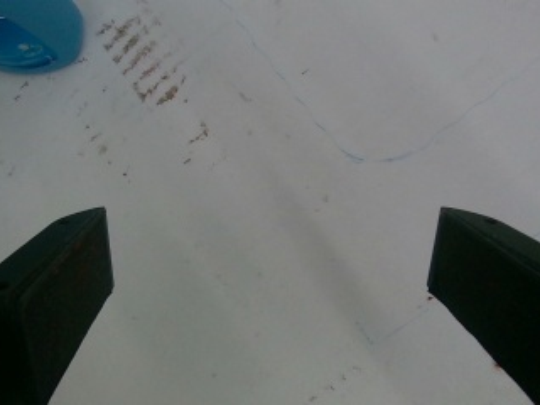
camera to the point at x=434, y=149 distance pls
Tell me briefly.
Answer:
The point at x=434, y=149 sits 21.1 cm from the camera.
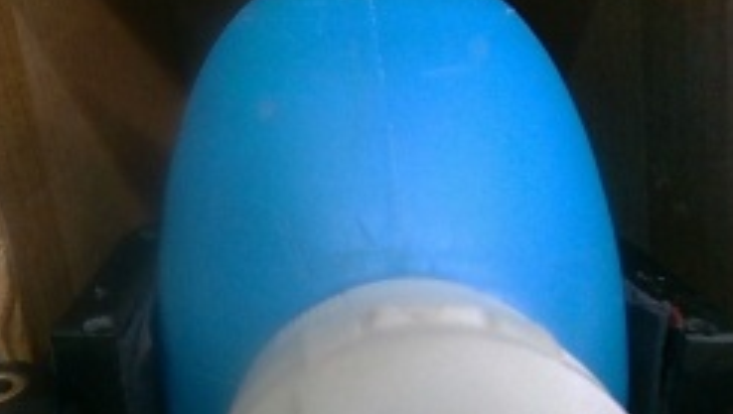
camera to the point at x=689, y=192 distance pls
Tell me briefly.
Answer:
The point at x=689, y=192 sits 9.7 cm from the camera.
